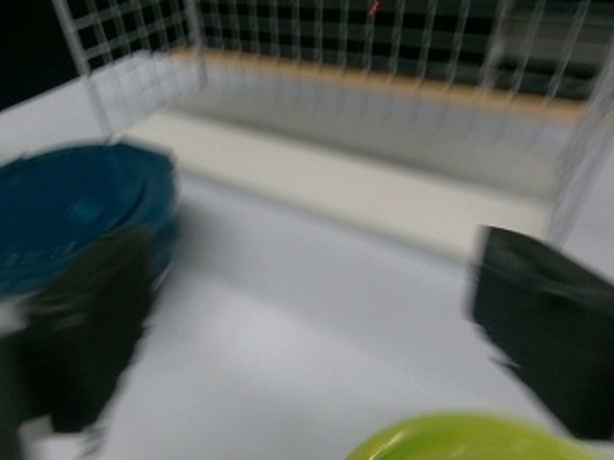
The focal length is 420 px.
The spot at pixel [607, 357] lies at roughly 7 cm from the camera.
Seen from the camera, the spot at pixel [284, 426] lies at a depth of 21 cm.
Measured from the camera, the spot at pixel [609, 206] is 33 cm away.
